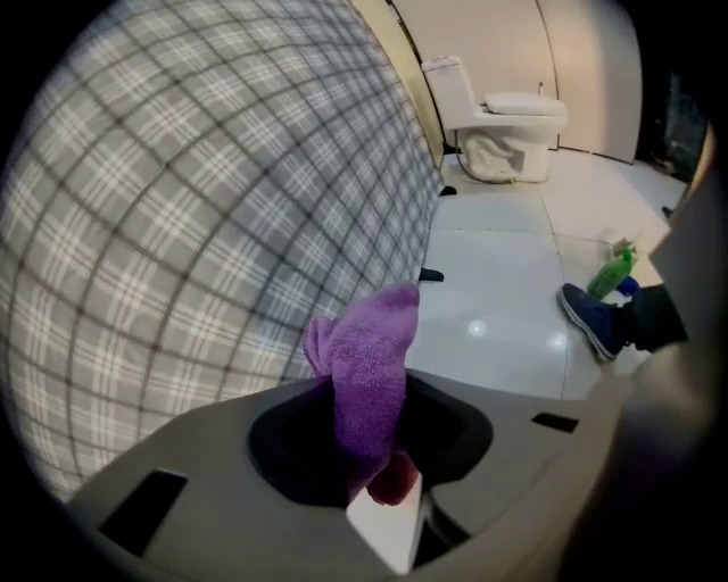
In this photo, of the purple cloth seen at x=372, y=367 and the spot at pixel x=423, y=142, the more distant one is the spot at pixel x=423, y=142.
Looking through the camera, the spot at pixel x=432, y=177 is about seventy-three centimetres away.
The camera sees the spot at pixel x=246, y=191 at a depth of sixteen centimetres.
